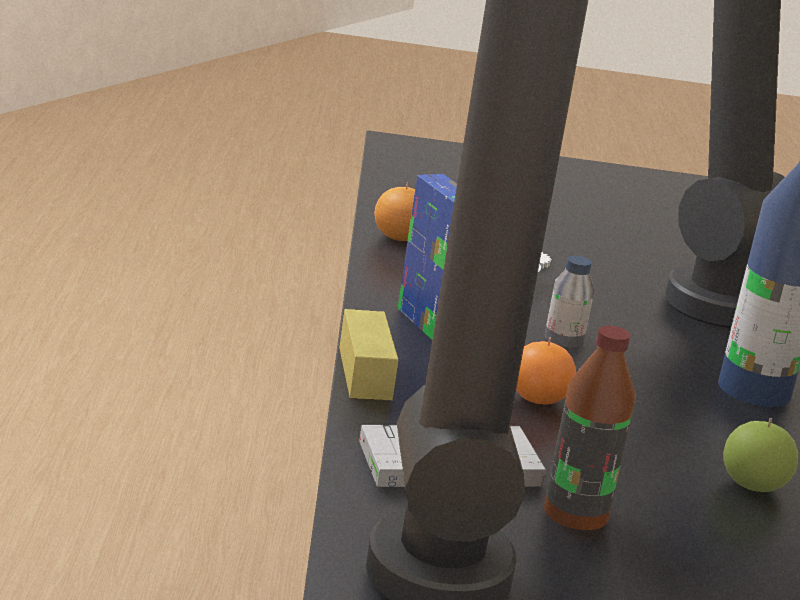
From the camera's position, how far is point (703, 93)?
6.008m

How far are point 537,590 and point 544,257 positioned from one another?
0.815 meters

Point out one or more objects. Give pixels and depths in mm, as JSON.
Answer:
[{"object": "bottle", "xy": [592, 436], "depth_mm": 1346}]

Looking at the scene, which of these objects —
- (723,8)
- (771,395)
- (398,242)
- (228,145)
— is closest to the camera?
(771,395)

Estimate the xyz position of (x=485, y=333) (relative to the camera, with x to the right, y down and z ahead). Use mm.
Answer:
(68, 27, 1145)

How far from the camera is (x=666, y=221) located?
7.437ft

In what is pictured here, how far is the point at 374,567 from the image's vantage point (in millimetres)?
1245

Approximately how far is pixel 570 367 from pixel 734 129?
1.497 feet

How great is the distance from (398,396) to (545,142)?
56.3 centimetres

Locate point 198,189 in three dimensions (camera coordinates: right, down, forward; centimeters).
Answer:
(-57.8, -31.7, 412.2)

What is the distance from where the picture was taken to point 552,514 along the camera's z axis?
1.395 metres

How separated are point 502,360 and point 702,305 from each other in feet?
2.632

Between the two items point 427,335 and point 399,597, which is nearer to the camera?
point 399,597

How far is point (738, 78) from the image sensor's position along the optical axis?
183.2 cm

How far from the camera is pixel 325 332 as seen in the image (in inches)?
131.97

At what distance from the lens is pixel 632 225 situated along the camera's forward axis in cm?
222.7

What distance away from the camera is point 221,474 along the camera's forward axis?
2.712 m
